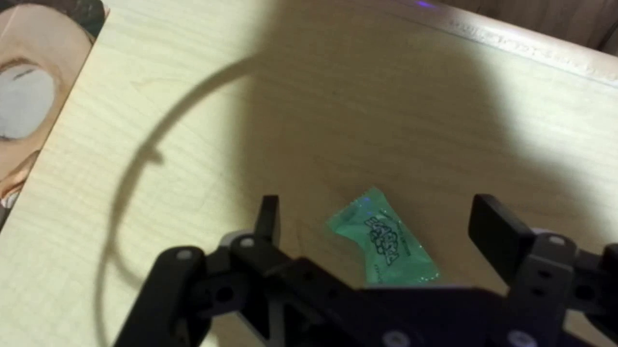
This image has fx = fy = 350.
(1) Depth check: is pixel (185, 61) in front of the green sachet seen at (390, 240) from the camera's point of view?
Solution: Nope.
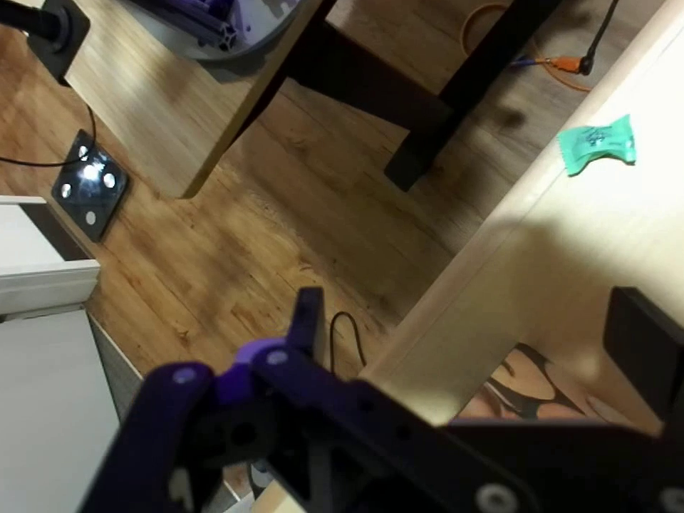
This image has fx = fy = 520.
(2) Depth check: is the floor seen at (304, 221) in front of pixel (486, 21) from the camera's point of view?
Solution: Nope.
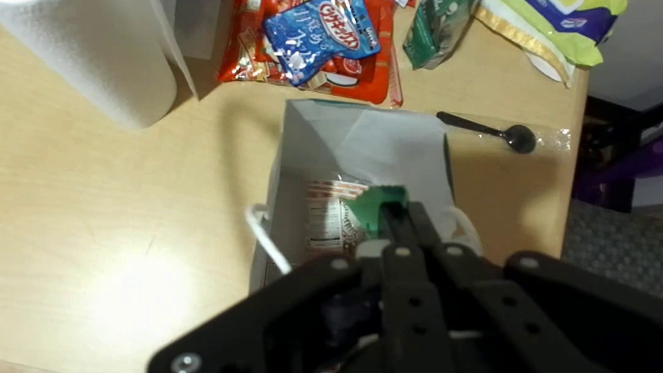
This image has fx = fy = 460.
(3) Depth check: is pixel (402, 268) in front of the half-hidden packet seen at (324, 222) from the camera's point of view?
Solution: Yep.
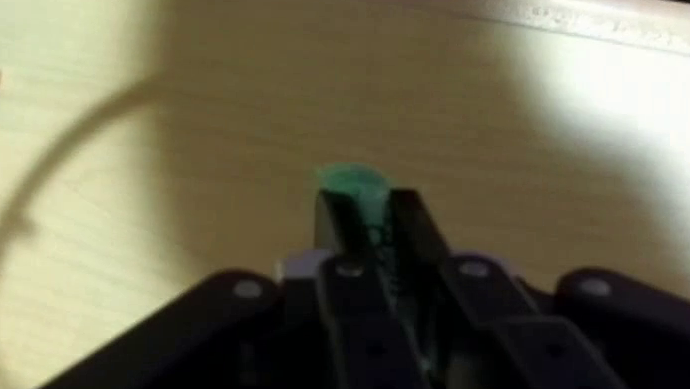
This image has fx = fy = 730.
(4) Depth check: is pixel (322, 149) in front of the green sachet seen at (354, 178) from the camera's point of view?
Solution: Nope.
